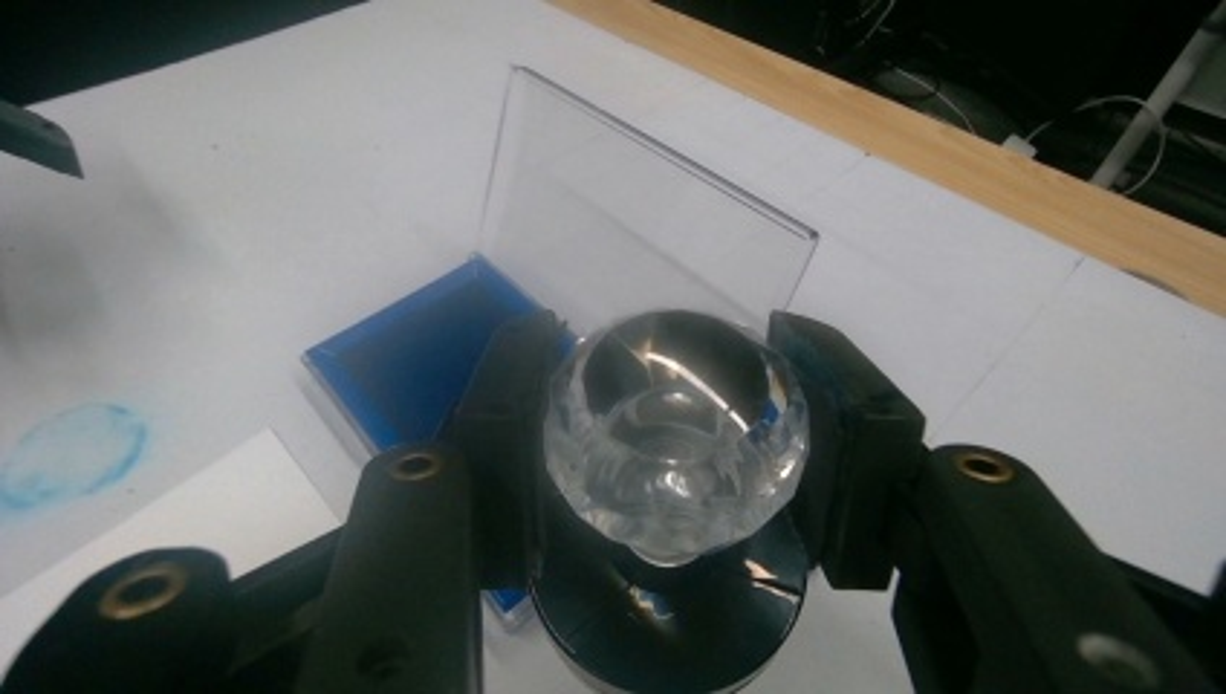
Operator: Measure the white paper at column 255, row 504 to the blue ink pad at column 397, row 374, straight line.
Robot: Estimated: 6.6 cm.
